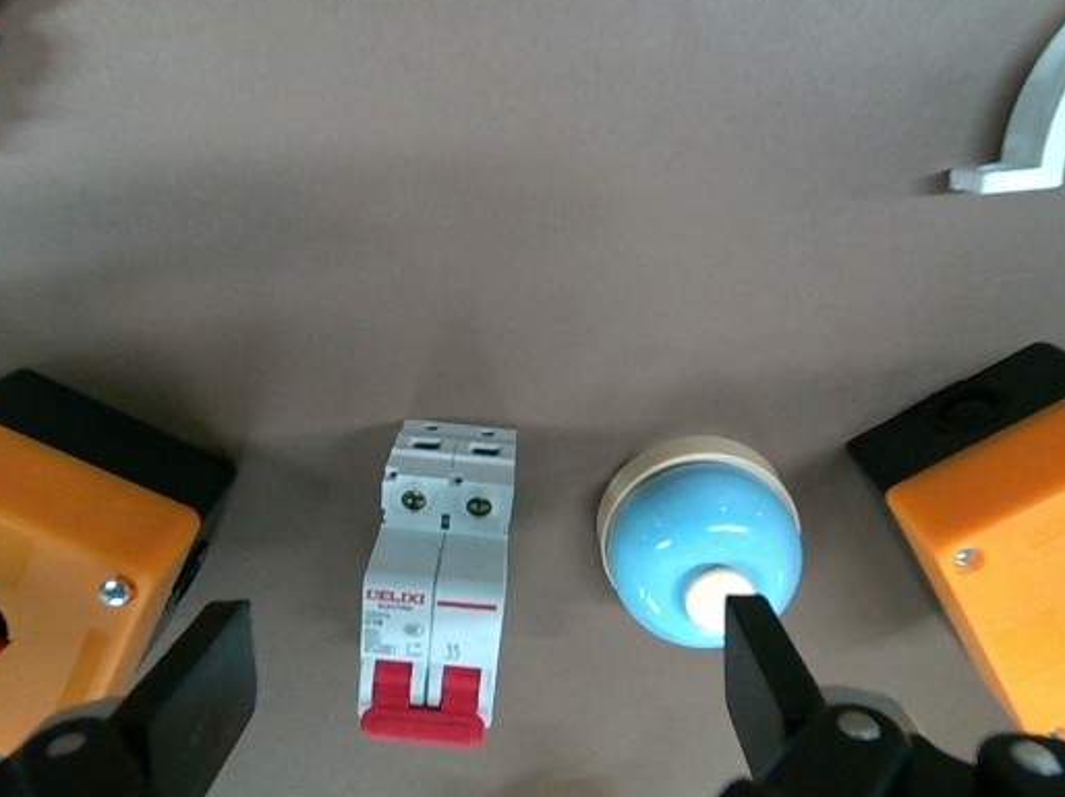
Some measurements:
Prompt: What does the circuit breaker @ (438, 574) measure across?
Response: 3.5 cm

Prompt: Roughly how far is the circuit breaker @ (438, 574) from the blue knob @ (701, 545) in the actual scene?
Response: 7.6 cm

